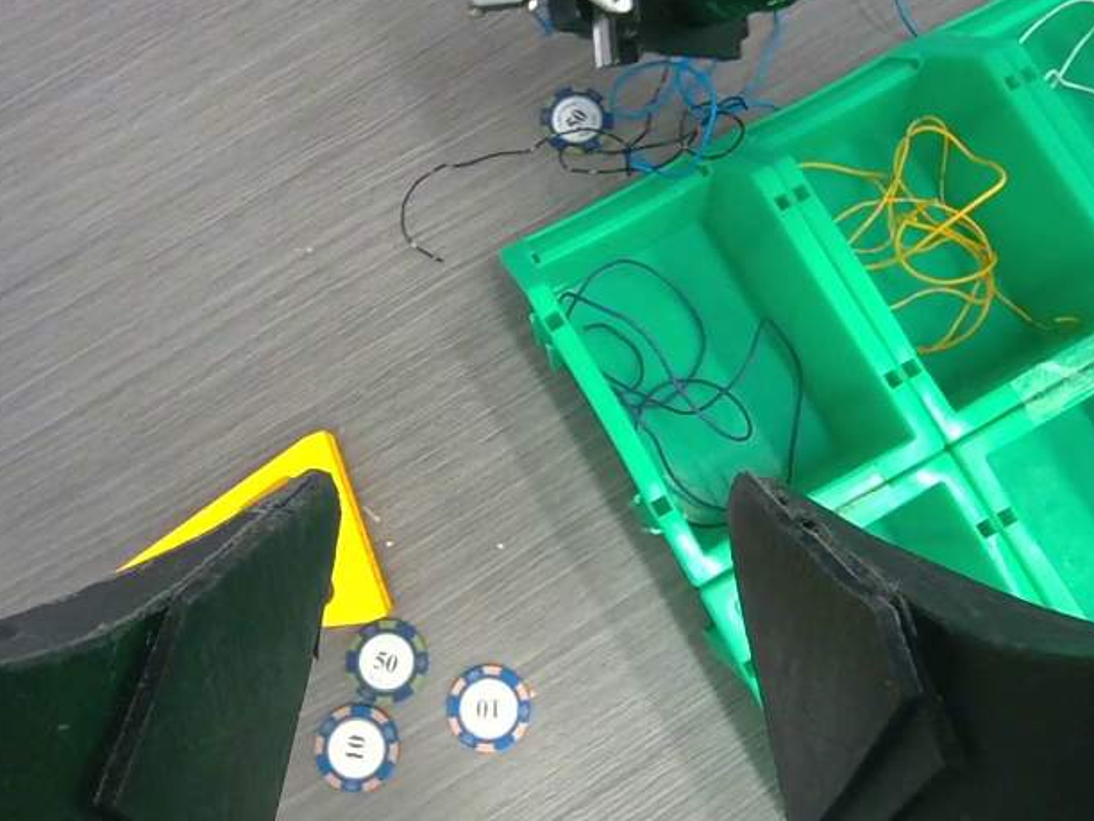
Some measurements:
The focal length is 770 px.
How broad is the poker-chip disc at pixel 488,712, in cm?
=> I'd put it at 4.0 centimeters.
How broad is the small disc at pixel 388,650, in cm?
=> I'd put it at 3.6 centimeters.
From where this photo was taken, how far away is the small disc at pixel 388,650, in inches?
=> Close to 14.9 inches.
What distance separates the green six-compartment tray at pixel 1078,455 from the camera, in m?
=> Maybe 0.393 meters.
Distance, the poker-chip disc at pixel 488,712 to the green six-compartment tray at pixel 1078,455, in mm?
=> About 326 millimeters.
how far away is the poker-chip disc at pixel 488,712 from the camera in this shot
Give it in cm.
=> Around 37.3 centimeters.
